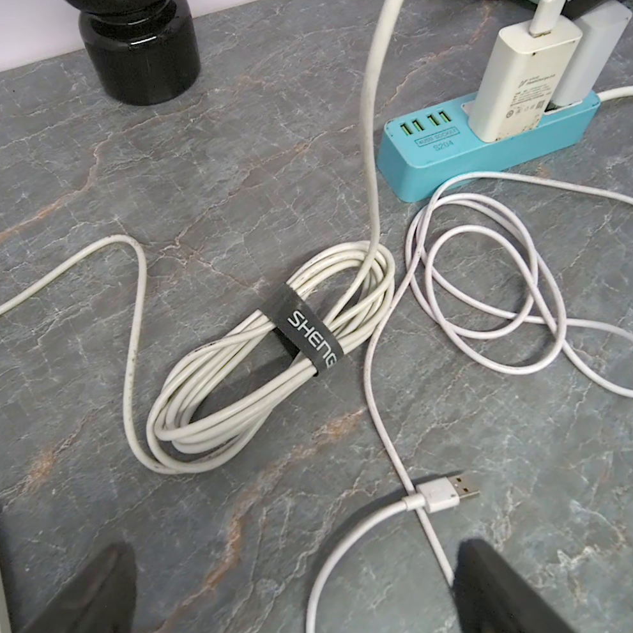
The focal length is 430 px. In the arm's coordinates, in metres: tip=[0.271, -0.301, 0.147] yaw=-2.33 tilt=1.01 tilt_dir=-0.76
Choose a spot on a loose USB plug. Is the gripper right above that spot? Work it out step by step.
Loose USB plug: at (444, 491)
Going straight down, the gripper lands at: (287, 581)
Gap right in the image ≈ 0.079 m
Gap up in the image ≈ 0.035 m
Image right, in the arm's axes = (cos(yaw), sin(yaw)) = (cos(-2.33), sin(-2.33)) = (-0.688, -0.725)
Image up, in the arm's axes = (-sin(yaw), cos(yaw)) = (0.725, -0.688)
Move = gap right × image right + gap up × image up = 0.079 × (-0.688, -0.725) + 0.035 × (0.725, -0.688) = (-0.029, -0.081) m
Target = tip + move = (0.271, -0.301) + (-0.029, -0.081) = (0.242, -0.382) m
Distance to move = √((-0.029)² + (-0.081)²) = 0.086 m
Lined up (within 0.02 m)? 0.086 ≥ 0.02, so no
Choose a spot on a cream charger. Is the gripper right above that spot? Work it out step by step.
Cream charger: at (524, 71)
Going straight down, the gripper lands at: (287, 581)
Gap right in the image ≈ 0.144 m
Gap up in the image ≈ 0.241 m
Image right, in the arm's axes = (cos(yaw), sin(yaw)) = (cos(-2.33), sin(-2.33)) = (-0.688, -0.725)
Image up, in the arm's axes = (-sin(yaw), cos(yaw)) = (0.725, -0.688)
Move = gap right × image right + gap up × image up = 0.144 × (-0.688, -0.725) + 0.241 × (0.725, -0.688) = (0.076, -0.270) m
Target = tip + move = (0.271, -0.301) + (0.076, -0.270) = (0.347, -0.571) m
Distance to move = √(0.076² + (-0.270)²) = 0.280 m
Lined up (within 0.02 m)? 0.280 ≥ 0.02, so no
